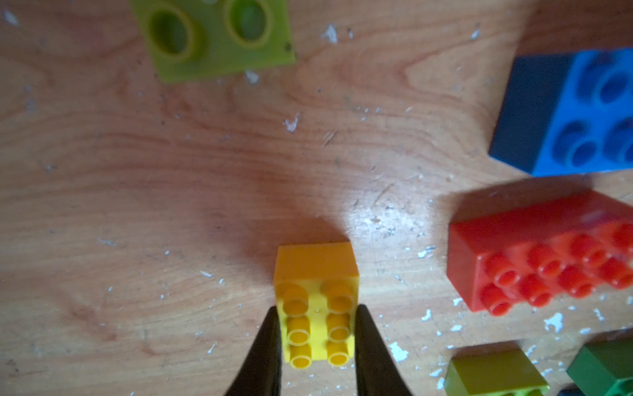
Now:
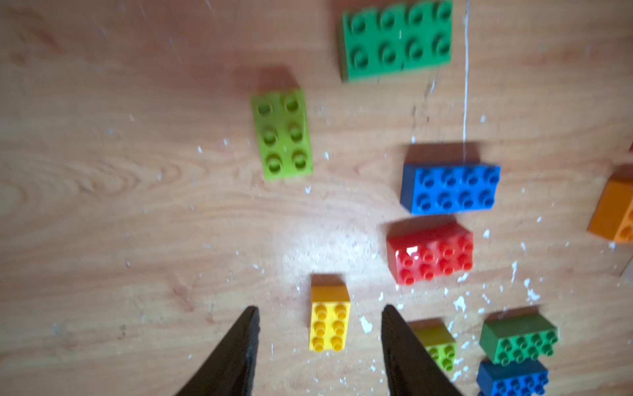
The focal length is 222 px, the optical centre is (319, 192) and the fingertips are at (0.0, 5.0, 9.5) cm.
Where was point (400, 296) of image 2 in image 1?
[459, 313]
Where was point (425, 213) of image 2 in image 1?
[571, 170]
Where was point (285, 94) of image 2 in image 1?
out of view
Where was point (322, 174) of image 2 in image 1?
[322, 86]
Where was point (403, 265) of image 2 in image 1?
[493, 279]
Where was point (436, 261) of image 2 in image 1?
[559, 271]
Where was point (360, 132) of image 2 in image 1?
out of view
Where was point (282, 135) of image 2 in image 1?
out of view
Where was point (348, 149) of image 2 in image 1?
[385, 17]
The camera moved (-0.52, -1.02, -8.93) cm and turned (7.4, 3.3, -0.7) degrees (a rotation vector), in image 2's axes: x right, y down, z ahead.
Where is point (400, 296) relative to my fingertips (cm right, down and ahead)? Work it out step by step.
Same point in image 1: (459, 313)
Lens distortion: small
With the camera's turn undone = (459, 313) rotated by (-7.4, -3.3, 0.7) degrees = (451, 350)
Shift in y = 350 - 296 = 54 px
Pixels from centre = 350 - 192 = 158 px
Depth = (focal length · move down - pixels from centre · move ahead) / shift = (222 · (-1.02) - 158 · (-8.93)) / 54 = (-226.44 - (-1410.94)) / 54 = 1184.5 / 54 = 21.9 cm
Right of the camera ≈ 8.0 cm
Down from the camera ≈ 9.6 cm
Offset = (right, down, depth) - fingertips = (8.0, 9.6, 21.9) - (0.0, 5.0, 9.5) = (8.0, 4.6, 12.4) cm
Would closing now pinch that exact spot? no
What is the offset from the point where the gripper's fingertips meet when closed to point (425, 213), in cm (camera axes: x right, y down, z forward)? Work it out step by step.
Same point in image 1: (571, 170)
Lens distortion: small
With the camera's turn undone = (571, 170) rotated by (-7.4, -3.3, 0.7) degrees = (543, 202)
Shift in x = 543 - 425 = 118 px
Pixels from centre = 543 - 319 = 224 px
Depth = (focal length · move right - pixels from centre · move ahead) / shift = (222 · (-0.52) - 224 · (-8.93)) / 118 = (-115.44 - (-2000.32)) / 118 = 1884.88 / 118 = 16.0 cm
Right of the camera = (x - centre x) · depth / focal length = (425 - 319) · 16.0 / 222 = 7.6 cm
Down from the camera = (y - centre y) · depth / focal length = (213 - 192) · 16.0 / 222 = 1.5 cm
Offset = (right, down, depth) - fingertips = (7.6, 1.5, 16.0) - (0.0, 5.0, 9.5) = (7.6, -3.5, 6.5) cm
Would closing now pinch that exact spot? no
